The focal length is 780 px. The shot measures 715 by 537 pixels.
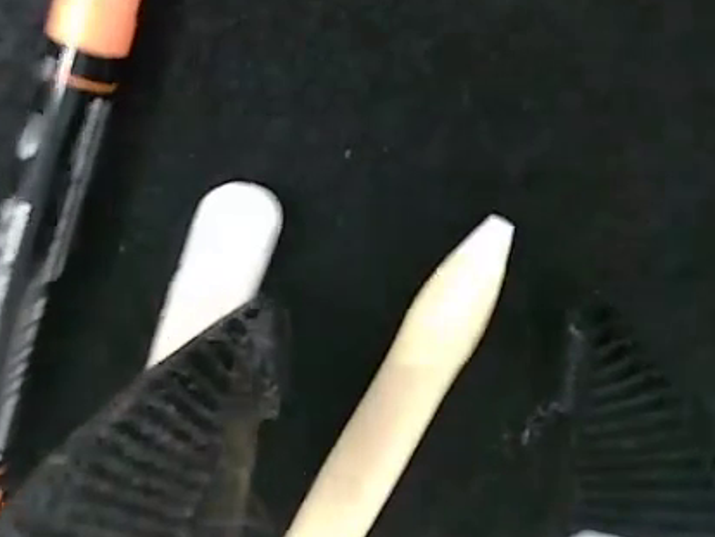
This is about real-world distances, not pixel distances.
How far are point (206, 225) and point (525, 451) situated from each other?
0.067m

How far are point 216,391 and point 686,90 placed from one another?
8.1cm

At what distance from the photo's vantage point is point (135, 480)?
93mm

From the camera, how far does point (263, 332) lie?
0.390ft

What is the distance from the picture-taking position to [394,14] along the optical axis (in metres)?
0.113

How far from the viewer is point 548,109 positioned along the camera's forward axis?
0.386 feet

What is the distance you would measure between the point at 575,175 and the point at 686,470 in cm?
4.7

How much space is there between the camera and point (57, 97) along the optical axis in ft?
0.365

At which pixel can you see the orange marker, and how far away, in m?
(30,183), 0.116 m

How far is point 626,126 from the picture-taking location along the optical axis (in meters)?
0.118

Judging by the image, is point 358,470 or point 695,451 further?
point 358,470

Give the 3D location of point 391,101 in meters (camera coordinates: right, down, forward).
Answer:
(0.005, -0.025, 0.118)

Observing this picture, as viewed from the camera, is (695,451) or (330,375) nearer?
(695,451)

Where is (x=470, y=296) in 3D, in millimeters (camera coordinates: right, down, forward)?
(18, 4, 123)

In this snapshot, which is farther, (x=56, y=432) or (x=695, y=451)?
(x=56, y=432)

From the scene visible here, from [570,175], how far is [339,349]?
47 mm

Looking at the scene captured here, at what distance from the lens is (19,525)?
0.280ft

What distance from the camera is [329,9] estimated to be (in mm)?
113
